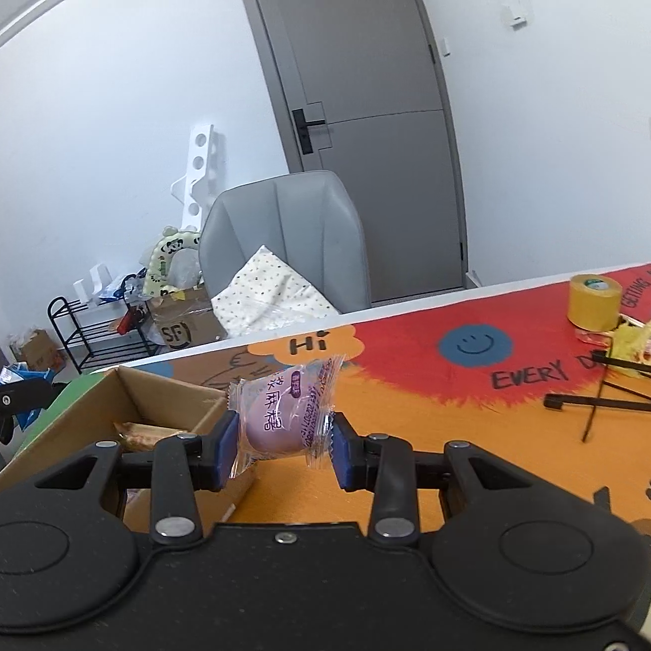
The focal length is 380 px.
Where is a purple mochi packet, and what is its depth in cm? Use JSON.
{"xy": [283, 418], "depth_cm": 13.5}
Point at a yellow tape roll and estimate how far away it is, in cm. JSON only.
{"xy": [594, 300], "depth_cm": 35.0}
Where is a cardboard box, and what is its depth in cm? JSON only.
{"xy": [74, 430], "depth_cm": 32.0}
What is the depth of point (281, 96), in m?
1.591
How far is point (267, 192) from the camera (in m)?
1.063
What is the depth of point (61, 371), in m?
2.336
